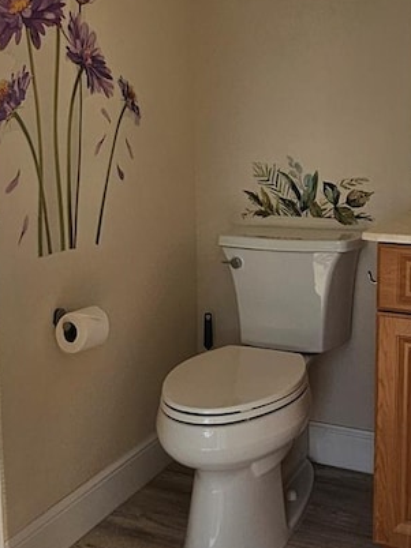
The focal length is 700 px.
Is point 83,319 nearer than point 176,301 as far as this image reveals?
Yes

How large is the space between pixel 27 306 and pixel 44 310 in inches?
2.5

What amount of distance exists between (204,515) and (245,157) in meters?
1.17

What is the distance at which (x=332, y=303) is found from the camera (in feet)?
7.09

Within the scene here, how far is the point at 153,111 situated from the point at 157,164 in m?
0.17

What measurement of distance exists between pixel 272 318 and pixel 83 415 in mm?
625

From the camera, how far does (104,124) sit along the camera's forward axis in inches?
80.2

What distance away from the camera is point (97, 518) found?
85.5 inches

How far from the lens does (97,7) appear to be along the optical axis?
1954 mm

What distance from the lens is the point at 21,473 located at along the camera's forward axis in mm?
1876

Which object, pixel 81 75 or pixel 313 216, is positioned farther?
pixel 313 216

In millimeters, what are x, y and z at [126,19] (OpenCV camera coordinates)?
(-237, -766, 2074)

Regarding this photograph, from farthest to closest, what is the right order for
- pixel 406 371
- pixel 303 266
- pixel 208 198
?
pixel 208 198 → pixel 303 266 → pixel 406 371

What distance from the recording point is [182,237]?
249 centimetres

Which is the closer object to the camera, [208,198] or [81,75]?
[81,75]

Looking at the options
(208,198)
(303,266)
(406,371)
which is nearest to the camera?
(406,371)

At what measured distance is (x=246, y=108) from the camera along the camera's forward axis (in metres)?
2.38

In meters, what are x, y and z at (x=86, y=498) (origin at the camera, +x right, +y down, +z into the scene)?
(-0.34, 0.64, 2.12)

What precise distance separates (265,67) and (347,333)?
3.05ft

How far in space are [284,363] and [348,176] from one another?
661 mm

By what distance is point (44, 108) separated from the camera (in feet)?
5.96

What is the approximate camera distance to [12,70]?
1.71 meters

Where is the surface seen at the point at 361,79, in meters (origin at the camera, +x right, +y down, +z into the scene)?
(0.50, -0.62, 2.16)
